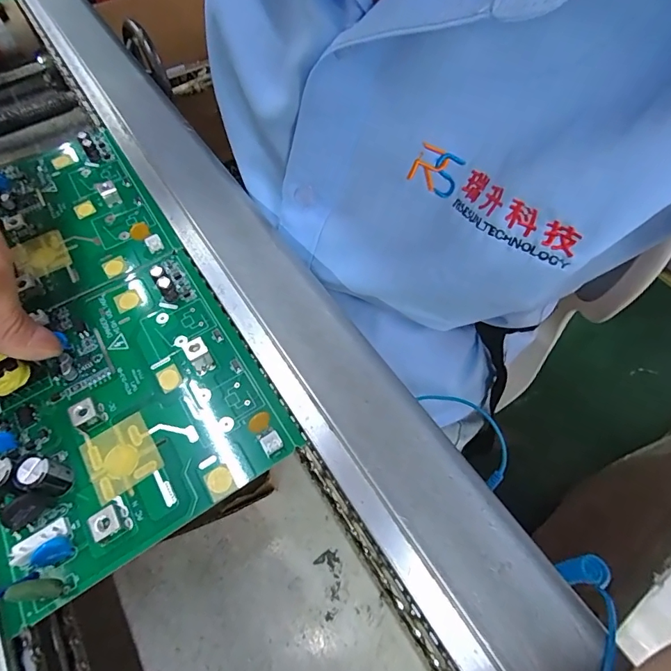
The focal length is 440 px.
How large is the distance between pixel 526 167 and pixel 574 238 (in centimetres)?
3.0

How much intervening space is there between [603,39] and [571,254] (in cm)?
6.9

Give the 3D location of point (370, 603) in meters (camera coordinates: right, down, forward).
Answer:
(0.018, 0.147, 0.255)

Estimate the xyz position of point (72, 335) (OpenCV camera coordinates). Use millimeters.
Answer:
(-131, 0, 211)

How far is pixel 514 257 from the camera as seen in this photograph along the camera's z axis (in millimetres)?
167

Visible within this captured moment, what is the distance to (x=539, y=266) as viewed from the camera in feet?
0.532

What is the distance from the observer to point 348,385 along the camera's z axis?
19.2 centimetres

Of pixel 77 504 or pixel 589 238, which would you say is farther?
pixel 77 504

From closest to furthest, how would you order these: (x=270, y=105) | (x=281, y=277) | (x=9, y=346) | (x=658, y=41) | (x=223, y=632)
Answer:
(x=658, y=41) < (x=9, y=346) < (x=270, y=105) < (x=281, y=277) < (x=223, y=632)

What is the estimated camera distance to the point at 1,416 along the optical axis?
19.2 centimetres

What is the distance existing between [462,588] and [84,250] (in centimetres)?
24.3

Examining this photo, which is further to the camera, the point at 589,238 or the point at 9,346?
the point at 9,346

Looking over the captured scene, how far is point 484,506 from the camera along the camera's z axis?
0.171 meters

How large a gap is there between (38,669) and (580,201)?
0.786 feet

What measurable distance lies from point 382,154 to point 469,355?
0.200 meters

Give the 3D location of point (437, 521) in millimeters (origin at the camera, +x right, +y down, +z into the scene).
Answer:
(37, 67, 167)

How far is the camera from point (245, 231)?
23.4 cm

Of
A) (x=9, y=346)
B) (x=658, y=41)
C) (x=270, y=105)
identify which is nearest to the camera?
(x=658, y=41)

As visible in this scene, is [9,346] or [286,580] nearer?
[9,346]

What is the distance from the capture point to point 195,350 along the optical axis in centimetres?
20.0

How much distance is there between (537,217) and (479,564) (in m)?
0.122

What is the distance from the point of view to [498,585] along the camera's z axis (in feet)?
0.520

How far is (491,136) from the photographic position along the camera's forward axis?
0.561 ft
